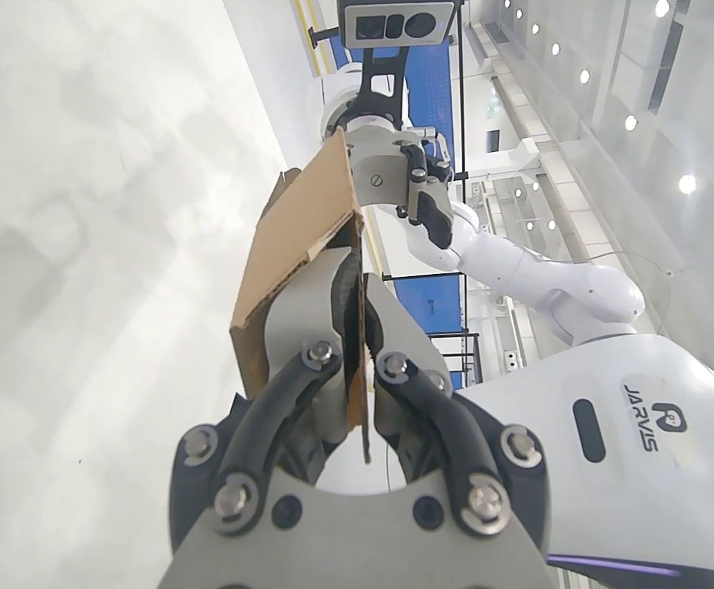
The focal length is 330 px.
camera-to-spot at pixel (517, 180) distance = 607.1 centimeters
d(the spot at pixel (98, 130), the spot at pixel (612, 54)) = 611.7 centimeters
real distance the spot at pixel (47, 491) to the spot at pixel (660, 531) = 52.9 centimeters
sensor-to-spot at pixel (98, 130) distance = 28.3 centimeters
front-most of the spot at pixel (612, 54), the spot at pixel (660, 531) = The spot at pixel (660, 531)
